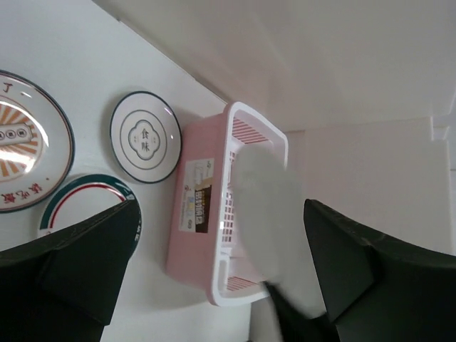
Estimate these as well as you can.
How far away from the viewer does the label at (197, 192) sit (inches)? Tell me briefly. 22.3 inches, roughly.
